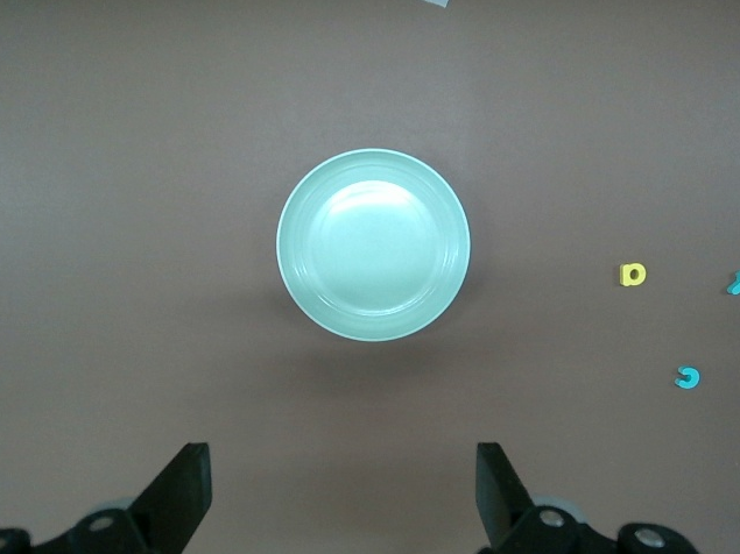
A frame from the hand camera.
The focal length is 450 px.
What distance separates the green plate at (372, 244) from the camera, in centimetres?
48.2 cm or so.
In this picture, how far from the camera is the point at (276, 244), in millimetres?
It's 490 mm away.
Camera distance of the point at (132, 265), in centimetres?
Roughly 49.3 cm.
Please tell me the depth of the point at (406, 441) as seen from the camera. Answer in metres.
Roughly 0.519 m from the viewpoint.
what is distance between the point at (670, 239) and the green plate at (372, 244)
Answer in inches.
Around 12.7 in.
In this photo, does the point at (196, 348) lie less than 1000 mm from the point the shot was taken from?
Yes
